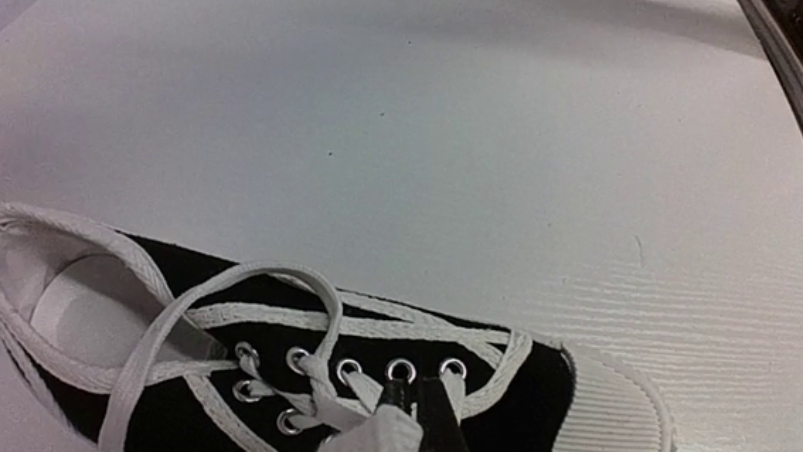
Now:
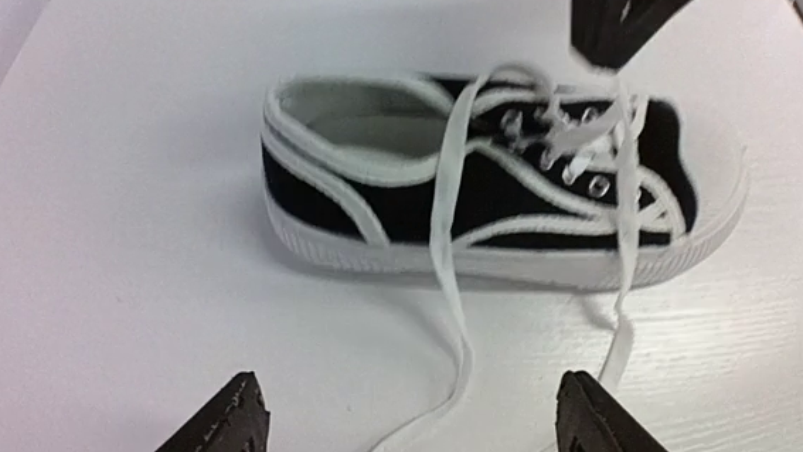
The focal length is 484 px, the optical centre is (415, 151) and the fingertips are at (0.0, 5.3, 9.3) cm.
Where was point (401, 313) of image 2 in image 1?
out of view
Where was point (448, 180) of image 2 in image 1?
[121, 405]
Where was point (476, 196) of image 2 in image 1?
[166, 437]
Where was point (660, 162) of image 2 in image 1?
out of view
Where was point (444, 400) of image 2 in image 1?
out of view
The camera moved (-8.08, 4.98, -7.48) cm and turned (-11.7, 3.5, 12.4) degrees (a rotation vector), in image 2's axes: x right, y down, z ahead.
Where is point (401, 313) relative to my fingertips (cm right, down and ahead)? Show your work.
Same point in image 1: out of view, so can't triangulate
Estimated depth ≈ 22.1 cm
Right of the camera ≈ -0.7 cm
Down from the camera ≈ 7.7 cm
From the fingertips = (right, down, depth) − fingertips = (-0.7, 7.7, 22.1) − (0.0, 5.3, 9.3) = (-0.7, 2.4, 12.8) cm
Would the fingertips close on that exact spot? no
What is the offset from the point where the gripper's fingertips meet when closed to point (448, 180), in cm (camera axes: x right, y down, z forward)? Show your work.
Same point in image 1: (121, 405)
Lens distortion: too large to triangulate
Estimated depth ≈ 18.1 cm
Right of the camera = (x − centre x) × depth / focal length = (448 − 415) × 18.1 / 484 = 1.2 cm
Down from the camera = (y − centre y) × depth / focal length = (180 − 151) × 18.1 / 484 = 1.1 cm
From the fingertips = (right, down, depth) − fingertips = (1.2, 1.1, 18.1) − (0.0, 5.3, 9.3) = (1.2, -4.2, 8.8) cm
Would the fingertips close on that exact spot? no
